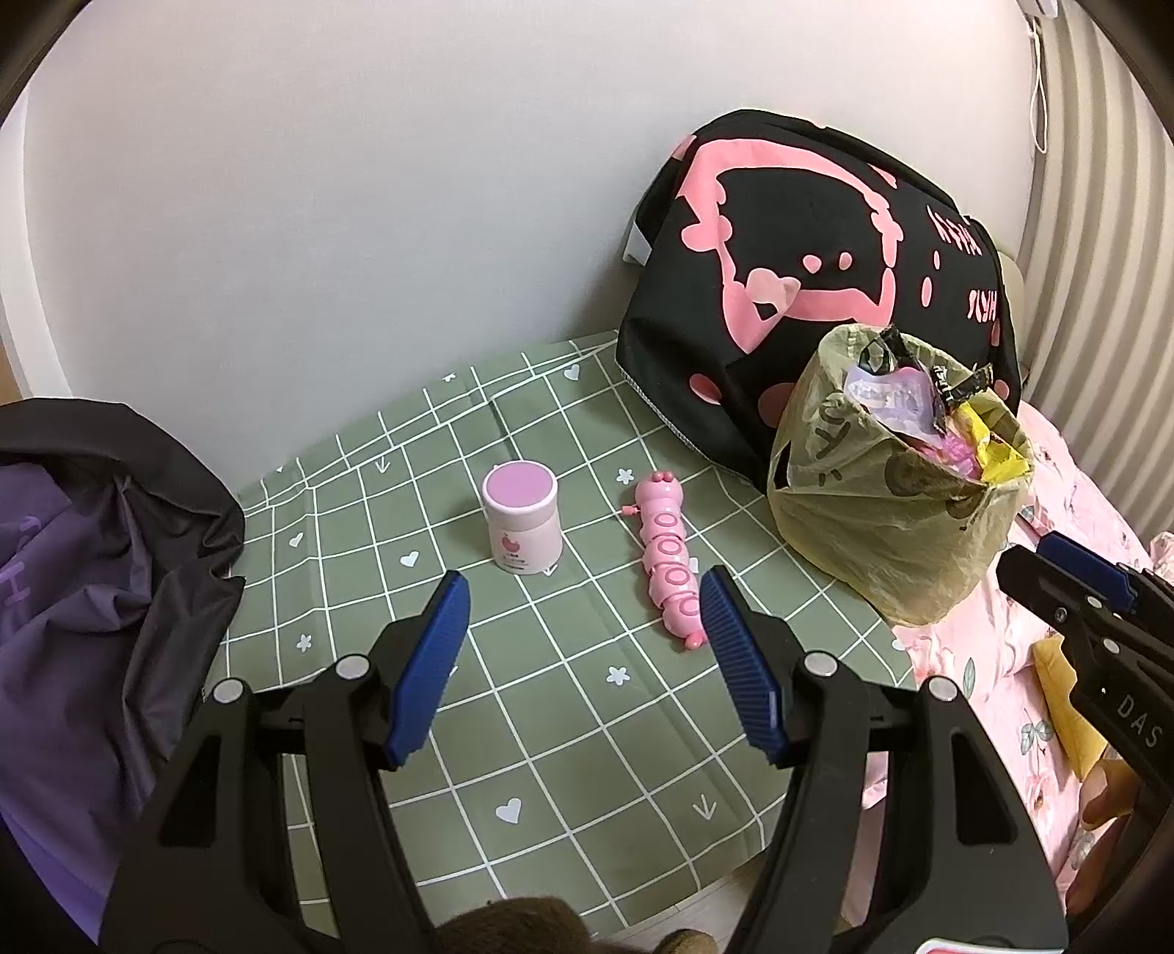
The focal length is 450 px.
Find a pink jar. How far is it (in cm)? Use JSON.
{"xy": [519, 525], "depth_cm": 28.8}
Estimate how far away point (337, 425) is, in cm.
37.7
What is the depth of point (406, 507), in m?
0.358
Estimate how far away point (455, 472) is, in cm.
37.6
